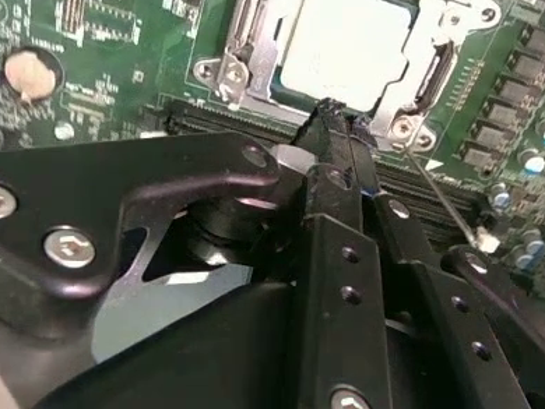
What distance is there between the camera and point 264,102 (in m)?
0.221

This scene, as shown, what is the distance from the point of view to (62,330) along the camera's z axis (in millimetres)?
70

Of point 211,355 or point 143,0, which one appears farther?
point 143,0

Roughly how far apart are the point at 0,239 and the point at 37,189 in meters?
0.011

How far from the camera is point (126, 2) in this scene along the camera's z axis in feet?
0.674

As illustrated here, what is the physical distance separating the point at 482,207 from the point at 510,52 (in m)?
0.067

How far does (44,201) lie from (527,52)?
0.187m

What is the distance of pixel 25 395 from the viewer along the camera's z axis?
2.53 inches

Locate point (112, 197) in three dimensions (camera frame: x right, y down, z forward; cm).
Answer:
(-2.3, -0.1, 8.2)

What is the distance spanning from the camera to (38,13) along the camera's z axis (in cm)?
21.1

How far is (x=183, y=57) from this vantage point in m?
0.216

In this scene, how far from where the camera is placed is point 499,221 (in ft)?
0.742

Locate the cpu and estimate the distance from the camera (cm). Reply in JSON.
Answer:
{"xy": [347, 41], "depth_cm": 19.8}

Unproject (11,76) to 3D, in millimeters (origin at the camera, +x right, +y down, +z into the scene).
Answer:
(-104, -51, 221)

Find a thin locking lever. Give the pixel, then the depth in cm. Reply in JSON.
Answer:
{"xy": [439, 197], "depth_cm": 24.1}

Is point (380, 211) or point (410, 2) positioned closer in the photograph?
point (380, 211)

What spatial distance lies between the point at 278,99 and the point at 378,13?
2.00 inches

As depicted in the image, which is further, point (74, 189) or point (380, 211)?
point (380, 211)

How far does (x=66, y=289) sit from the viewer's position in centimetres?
6.6
